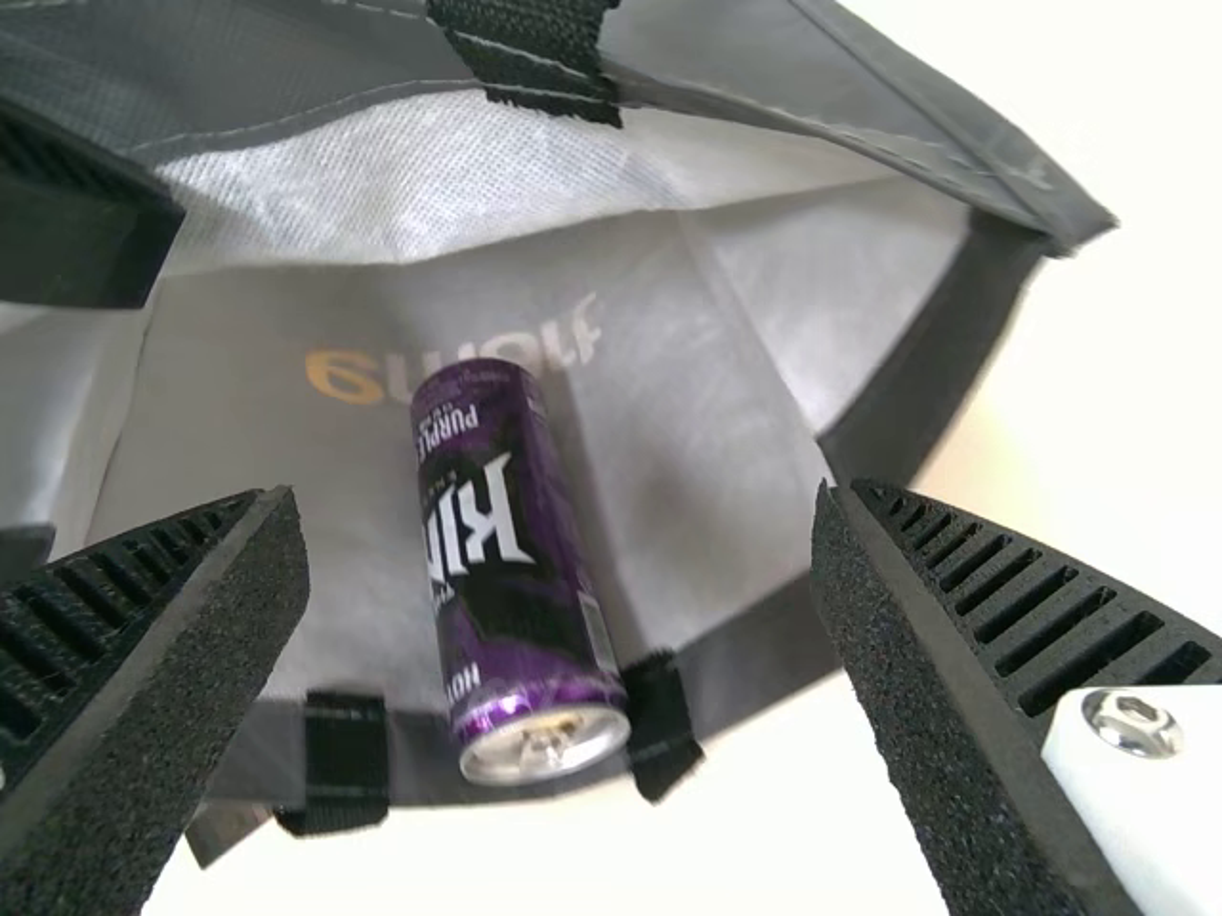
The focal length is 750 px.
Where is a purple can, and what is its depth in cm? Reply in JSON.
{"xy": [512, 573], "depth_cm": 23.9}
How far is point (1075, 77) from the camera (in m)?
0.289
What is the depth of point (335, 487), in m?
0.294
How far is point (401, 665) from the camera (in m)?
0.248
